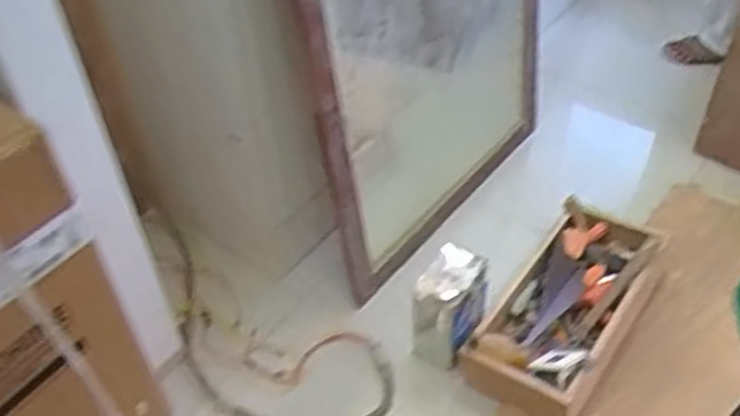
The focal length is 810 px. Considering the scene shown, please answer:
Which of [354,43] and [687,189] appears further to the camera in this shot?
[687,189]

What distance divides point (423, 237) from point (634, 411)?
649mm

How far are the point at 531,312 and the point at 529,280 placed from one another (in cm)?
8.2

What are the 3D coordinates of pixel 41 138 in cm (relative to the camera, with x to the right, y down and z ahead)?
(-45.4, -9.6, 111.0)

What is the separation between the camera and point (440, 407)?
167.9 centimetres

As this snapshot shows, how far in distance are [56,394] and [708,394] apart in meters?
1.25

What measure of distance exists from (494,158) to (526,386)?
74.1 cm

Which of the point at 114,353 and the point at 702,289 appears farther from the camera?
the point at 702,289

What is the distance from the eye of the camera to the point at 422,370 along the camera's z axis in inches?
68.50

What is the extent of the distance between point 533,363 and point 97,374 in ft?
2.82

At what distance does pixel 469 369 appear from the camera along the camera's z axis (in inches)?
66.03

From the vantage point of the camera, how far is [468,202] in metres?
2.13

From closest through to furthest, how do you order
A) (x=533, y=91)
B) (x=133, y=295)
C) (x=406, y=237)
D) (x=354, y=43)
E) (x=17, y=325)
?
(x=17, y=325)
(x=354, y=43)
(x=133, y=295)
(x=406, y=237)
(x=533, y=91)

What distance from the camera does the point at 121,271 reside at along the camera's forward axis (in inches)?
66.31

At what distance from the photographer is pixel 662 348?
1.79 m

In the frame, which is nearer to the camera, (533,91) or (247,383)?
(247,383)

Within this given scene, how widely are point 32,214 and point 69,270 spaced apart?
0.415 ft

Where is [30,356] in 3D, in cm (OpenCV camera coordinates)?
(-52.2, 22.9, 122.8)

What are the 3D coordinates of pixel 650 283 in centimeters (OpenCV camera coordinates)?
(61.7, 16.6, 179.2)

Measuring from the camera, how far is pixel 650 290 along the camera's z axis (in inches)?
71.32

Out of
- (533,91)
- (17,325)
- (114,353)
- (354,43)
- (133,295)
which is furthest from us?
(533,91)

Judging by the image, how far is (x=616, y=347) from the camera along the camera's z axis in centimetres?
175.7

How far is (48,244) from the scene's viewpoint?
1157mm
